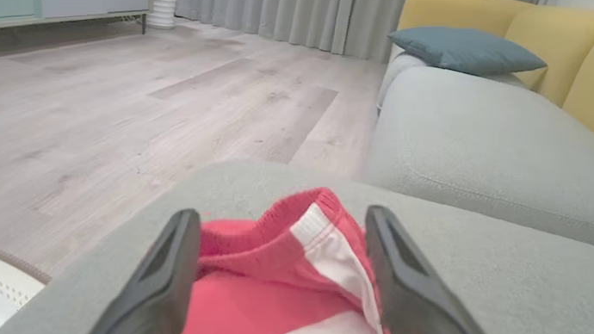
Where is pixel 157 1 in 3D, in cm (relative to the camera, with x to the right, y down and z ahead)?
(-105.5, -125.9, 318.9)

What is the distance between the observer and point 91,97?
1654 millimetres

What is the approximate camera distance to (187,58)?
8.392 ft

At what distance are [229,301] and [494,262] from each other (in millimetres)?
276

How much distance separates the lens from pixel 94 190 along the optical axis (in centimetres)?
106.6

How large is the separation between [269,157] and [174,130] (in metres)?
0.368

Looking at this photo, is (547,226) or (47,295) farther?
(547,226)

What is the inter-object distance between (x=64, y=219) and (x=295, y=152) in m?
0.814

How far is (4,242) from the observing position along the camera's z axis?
83.8 cm

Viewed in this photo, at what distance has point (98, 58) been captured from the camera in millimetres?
2188

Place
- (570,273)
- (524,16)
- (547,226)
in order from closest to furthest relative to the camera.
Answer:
(570,273) → (547,226) → (524,16)

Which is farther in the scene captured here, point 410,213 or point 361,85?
point 361,85

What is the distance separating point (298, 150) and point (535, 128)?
2.657ft

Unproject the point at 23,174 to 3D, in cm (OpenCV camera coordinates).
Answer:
(-72.0, 1.9, 107.0)

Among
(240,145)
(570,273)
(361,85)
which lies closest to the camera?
(570,273)

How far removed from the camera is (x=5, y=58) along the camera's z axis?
6.334ft

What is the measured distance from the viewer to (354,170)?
150.1 centimetres

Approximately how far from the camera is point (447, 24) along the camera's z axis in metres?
2.764

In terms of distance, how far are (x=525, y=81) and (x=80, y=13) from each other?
2.332 m

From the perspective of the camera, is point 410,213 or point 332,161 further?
point 332,161

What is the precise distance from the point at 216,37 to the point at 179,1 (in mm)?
900

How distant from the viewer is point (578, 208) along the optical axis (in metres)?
0.658

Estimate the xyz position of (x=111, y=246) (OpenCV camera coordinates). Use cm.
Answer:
(-15.8, 6.8, 34.9)
